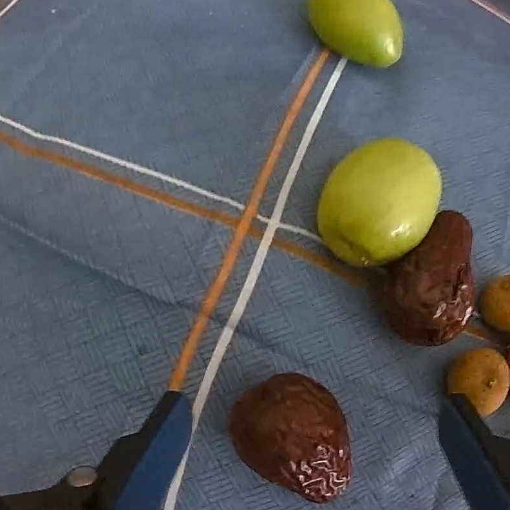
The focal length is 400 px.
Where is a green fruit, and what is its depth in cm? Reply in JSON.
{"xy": [382, 194], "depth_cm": 12.3}
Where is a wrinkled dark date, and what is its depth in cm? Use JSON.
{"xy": [289, 430], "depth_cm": 10.7}
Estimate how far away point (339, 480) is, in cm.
11.3
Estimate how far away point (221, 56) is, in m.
0.15
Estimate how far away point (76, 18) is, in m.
0.14
